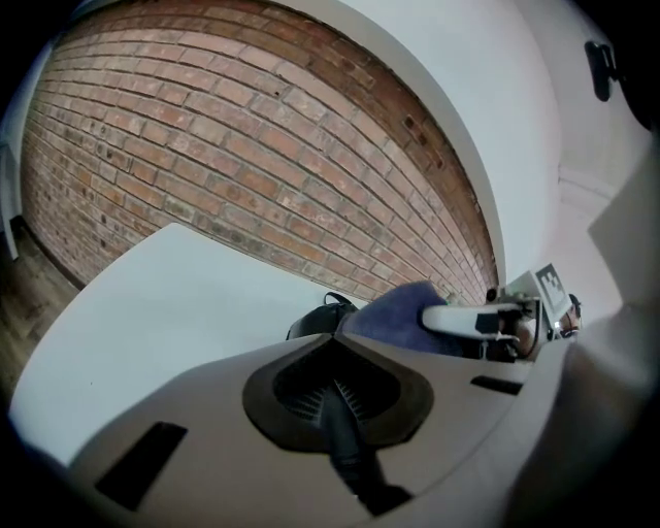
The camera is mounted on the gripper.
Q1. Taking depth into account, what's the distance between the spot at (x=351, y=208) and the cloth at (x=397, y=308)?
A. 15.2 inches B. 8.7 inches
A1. A.

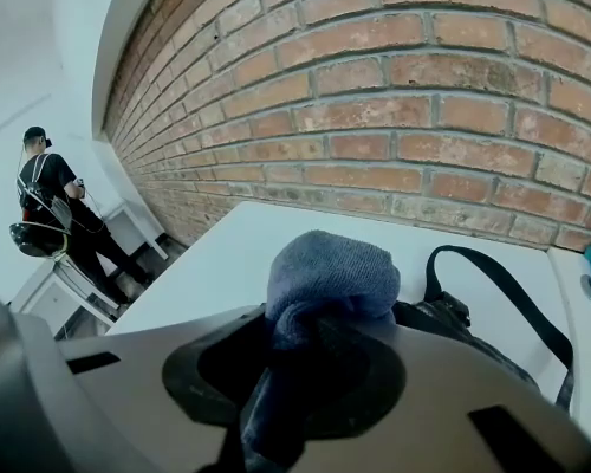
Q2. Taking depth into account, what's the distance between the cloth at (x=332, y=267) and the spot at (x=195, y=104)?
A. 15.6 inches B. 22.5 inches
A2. B.

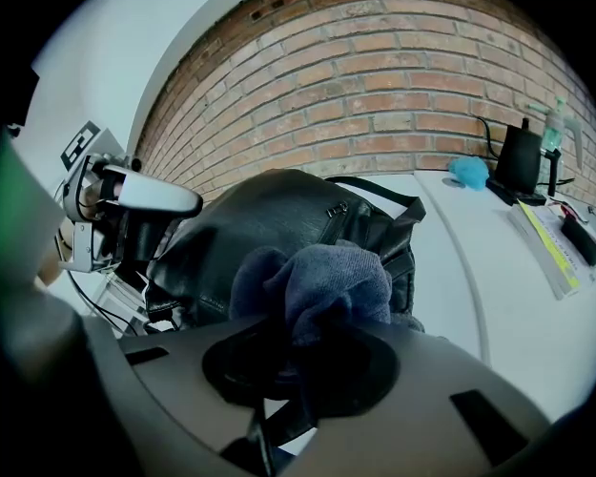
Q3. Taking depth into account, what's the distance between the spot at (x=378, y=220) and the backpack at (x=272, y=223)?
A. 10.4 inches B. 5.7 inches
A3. B.

